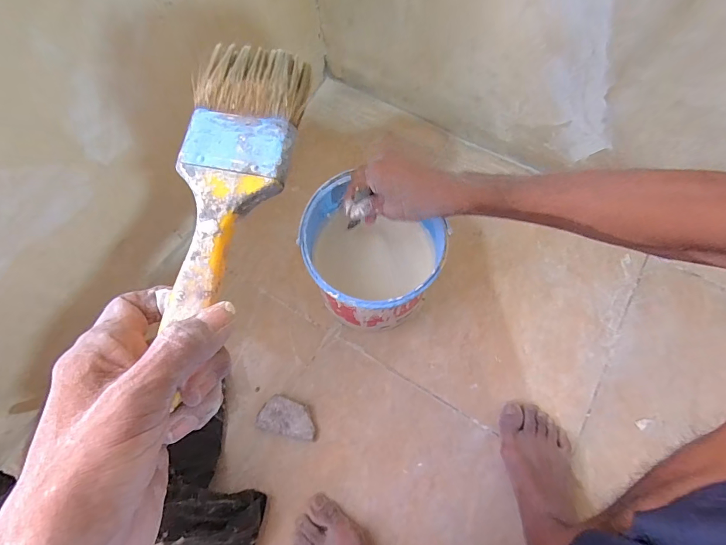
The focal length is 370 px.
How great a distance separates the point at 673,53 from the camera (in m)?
0.45

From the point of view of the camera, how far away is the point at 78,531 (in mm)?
126

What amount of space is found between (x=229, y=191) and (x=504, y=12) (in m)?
0.50

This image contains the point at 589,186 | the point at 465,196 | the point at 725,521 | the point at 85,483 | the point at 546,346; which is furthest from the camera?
the point at 546,346

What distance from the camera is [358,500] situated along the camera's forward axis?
526 mm

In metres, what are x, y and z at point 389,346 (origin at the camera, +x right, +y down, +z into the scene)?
(0.042, 0.119, 0.596)

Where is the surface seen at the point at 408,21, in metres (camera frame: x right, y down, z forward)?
(0.074, -0.407, 0.599)

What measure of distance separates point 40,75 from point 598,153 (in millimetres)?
740

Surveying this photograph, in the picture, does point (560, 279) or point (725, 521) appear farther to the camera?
point (560, 279)

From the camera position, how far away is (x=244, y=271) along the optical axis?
25.23 inches

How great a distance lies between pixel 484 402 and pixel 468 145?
1.548 ft

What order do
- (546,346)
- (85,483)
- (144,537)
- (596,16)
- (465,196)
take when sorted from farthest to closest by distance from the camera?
(546,346), (596,16), (465,196), (144,537), (85,483)

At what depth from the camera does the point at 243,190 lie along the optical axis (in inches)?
7.85

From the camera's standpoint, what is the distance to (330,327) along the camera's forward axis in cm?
60.7

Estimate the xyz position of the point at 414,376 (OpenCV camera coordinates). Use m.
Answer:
(0.081, 0.162, 0.577)

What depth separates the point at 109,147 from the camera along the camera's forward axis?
446mm

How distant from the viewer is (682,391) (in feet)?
1.86

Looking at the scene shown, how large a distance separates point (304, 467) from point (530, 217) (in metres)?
0.46

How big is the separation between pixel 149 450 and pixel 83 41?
41.9cm

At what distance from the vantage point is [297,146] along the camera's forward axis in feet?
2.41

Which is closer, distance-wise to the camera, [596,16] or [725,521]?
[725,521]

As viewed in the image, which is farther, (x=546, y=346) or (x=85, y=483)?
(x=546, y=346)

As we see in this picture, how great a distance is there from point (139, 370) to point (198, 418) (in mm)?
50
